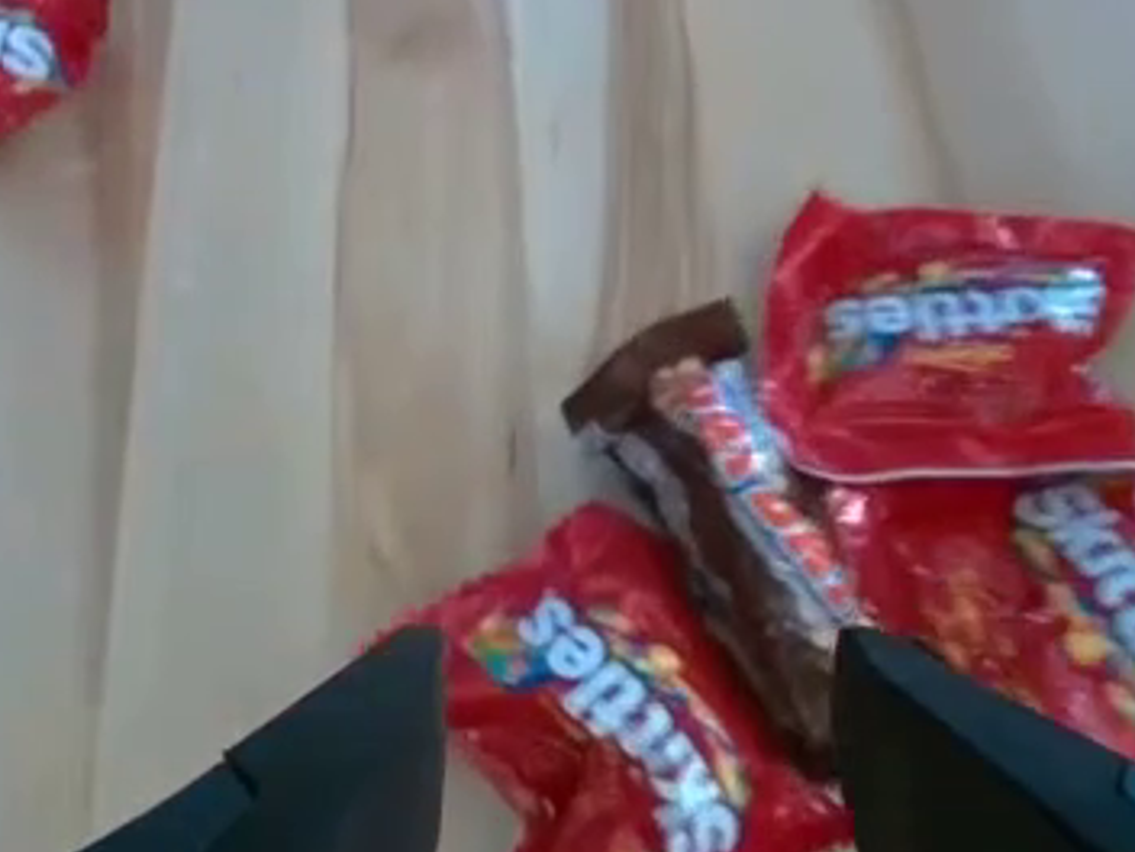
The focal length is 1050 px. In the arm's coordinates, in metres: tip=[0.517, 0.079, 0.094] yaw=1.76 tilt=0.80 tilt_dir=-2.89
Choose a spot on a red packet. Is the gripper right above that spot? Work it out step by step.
Red packet: pixel (620, 753)
Spot straight below the gripper: (656, 802)
Error right in the image ≈ -0.006 m
Error up in the image ≈ 0.008 m
Image right, in the arm's axes = (cos(yaw), sin(yaw)) = (cos(1.76), sin(1.76)) = (-0.188, 0.982)
Image up, in the arm's axes = (-sin(yaw), cos(yaw)) = (-0.982, -0.188)
Move = error right × image right + error up × image up = -0.006 × (-0.188, 0.982) + 0.008 × (-0.982, -0.188) = (-0.007, -0.007) m
New position = tip + move = (0.517, 0.079) + (-0.007, -0.007) = (0.510, 0.072) m
Distance to move = √((-0.007)² + (-0.007)²) = 0.010 m
Lined up (within 0.02 m)? 0.010 < 0.02, so yes
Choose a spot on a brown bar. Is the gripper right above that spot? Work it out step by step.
Brown bar: pixel (740, 530)
Spot straight below the gripper: (656, 802)
Error right in the image ≈ 0.016 m
Error up in the image ≈ 0.047 m
Image right, in the arm's axes = (cos(yaw), sin(yaw)) = (cos(1.76), sin(1.76)) = (-0.188, 0.982)
Image up, in the arm's axes = (-sin(yaw), cos(yaw)) = (-0.982, -0.188)
Move = error right × image right + error up × image up = 0.016 × (-0.188, 0.982) + 0.047 × (-0.982, -0.188) = (-0.049, 0.007) m
New position = tip + move = (0.517, 0.079) + (-0.049, 0.007) = (0.468, 0.086) m
Distance to move = √((-0.049)² + 0.007²) = 0.049 m
Lined up (within 0.02 m)? 0.049 ≥ 0.02, so no
